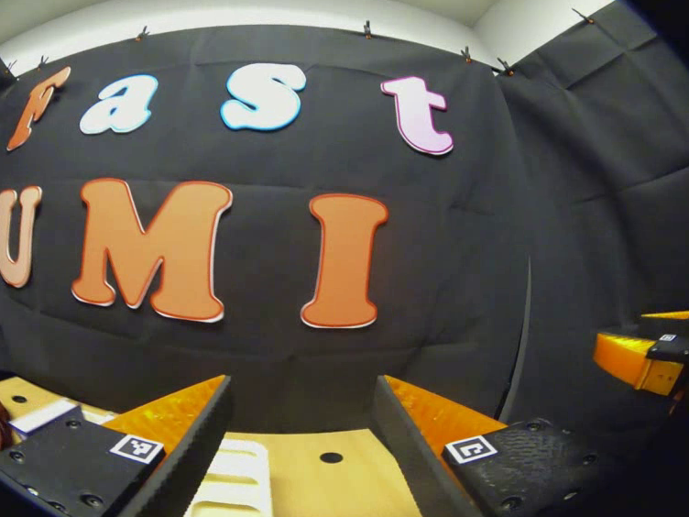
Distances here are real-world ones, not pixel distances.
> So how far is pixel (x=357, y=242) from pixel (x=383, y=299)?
Around 12.0 cm, point to point.
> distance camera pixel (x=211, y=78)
I'd say 45.9 cm.
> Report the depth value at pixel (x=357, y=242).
48.3 cm.
